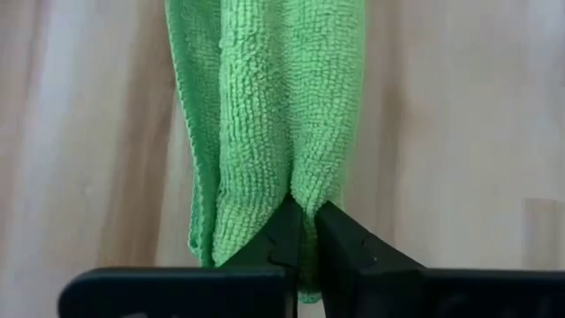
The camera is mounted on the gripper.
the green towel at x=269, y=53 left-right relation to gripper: left
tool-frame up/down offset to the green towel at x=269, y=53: 5.7 centimetres up
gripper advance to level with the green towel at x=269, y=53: 1.0 centimetres
